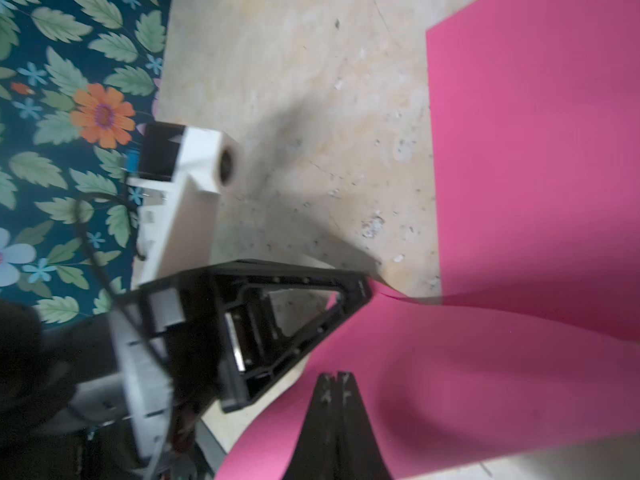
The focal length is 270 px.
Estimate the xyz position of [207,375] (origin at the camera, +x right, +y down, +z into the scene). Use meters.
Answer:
(-0.050, 0.056, 0.122)

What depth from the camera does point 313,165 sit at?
7.84 inches

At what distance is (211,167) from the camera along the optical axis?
0.443 feet

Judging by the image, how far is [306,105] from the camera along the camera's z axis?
211 mm

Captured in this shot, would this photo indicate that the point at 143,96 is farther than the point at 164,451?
Yes

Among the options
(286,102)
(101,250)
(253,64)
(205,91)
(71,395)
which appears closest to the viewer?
(71,395)

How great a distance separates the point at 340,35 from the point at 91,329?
0.226m

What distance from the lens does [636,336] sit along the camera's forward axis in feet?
0.276

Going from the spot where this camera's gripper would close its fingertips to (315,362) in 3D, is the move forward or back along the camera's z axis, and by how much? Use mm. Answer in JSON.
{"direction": "forward", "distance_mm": 54}

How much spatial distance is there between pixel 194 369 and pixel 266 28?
290mm

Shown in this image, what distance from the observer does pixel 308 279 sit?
138mm

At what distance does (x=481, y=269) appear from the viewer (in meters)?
0.117

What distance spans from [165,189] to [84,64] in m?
0.555

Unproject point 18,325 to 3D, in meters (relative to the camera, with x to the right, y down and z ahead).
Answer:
(-0.127, 0.033, 0.119)

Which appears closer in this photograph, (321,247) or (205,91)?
(321,247)

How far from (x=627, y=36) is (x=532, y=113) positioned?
3.3 centimetres

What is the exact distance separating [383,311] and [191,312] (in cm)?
9.1

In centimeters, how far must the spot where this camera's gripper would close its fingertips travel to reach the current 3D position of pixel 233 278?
6.3

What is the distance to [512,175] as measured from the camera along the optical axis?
0.365ft

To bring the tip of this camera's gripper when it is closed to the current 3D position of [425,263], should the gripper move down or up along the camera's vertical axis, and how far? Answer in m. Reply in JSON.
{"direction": "up", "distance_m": 0.038}

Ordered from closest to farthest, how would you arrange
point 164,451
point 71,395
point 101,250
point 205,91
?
point 164,451
point 71,395
point 205,91
point 101,250

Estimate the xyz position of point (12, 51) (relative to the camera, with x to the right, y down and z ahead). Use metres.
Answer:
(-0.476, -0.271, 0.426)

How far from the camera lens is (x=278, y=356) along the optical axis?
5.16 inches

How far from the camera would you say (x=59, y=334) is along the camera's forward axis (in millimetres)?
139

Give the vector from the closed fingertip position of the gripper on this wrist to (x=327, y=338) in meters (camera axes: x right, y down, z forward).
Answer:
(0.001, 0.004, 0.058)

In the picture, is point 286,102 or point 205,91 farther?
point 205,91

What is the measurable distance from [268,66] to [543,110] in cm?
23.1
